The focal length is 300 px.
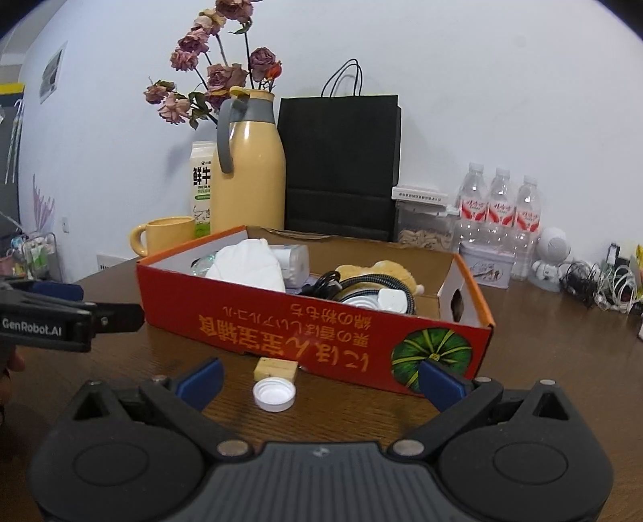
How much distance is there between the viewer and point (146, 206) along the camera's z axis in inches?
34.49

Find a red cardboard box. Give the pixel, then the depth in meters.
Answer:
(281, 321), 0.226 meters

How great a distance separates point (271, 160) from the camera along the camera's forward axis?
466mm

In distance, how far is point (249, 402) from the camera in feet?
0.668

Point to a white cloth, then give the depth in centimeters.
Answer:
(245, 265), 28.0 centimeters

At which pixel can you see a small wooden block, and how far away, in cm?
[276, 368], 22.8 cm

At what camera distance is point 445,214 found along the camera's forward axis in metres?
0.468

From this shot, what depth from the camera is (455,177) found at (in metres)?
0.568

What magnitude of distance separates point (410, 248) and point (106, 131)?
123.5 cm

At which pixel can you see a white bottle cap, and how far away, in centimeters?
(274, 394), 20.2 centimeters

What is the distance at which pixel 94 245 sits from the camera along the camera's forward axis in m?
1.066

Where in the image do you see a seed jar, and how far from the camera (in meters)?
(422, 225), 0.511 meters

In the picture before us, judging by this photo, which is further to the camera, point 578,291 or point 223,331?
point 578,291

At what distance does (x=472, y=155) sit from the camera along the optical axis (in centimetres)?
53.8

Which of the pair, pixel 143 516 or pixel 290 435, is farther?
pixel 290 435

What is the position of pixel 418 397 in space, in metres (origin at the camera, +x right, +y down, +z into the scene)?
(0.076, 0.085, 0.216)

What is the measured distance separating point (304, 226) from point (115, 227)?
2.896 ft

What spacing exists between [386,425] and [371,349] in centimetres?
5.7

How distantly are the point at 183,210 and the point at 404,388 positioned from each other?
0.844 metres

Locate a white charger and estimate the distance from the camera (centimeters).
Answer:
(392, 299), 25.2 centimeters

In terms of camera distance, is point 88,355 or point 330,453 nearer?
point 330,453

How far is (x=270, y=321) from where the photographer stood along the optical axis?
0.751 feet

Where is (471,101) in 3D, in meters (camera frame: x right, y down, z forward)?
(0.323, -0.409, 0.492)
